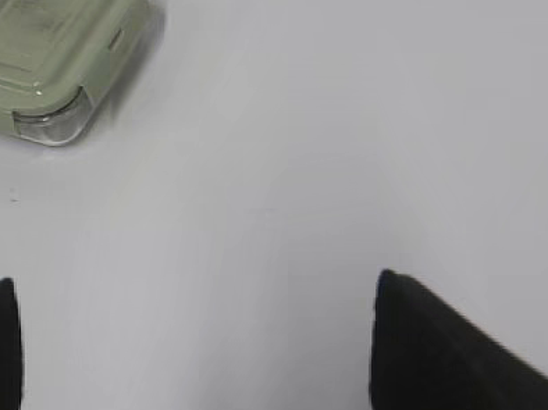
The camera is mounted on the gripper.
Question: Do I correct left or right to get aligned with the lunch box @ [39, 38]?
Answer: left

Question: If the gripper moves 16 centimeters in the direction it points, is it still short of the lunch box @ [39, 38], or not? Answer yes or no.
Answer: yes

